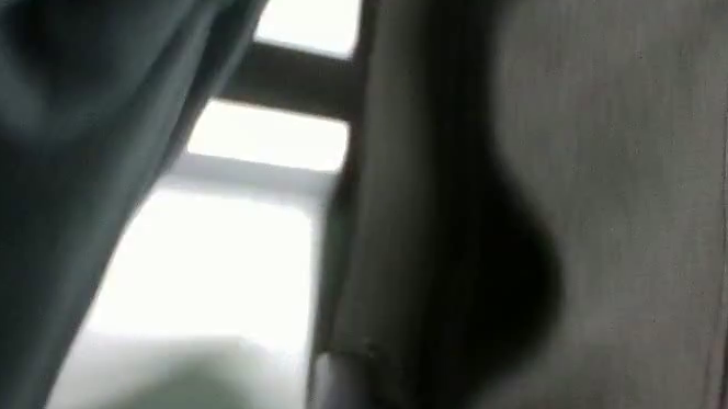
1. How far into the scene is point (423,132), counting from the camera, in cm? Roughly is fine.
14 cm
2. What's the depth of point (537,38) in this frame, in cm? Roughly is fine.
15 cm
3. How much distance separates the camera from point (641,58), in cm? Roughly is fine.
16 cm
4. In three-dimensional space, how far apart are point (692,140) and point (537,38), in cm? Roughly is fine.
3 cm
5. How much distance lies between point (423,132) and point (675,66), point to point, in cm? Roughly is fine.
5 cm
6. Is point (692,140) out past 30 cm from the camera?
No
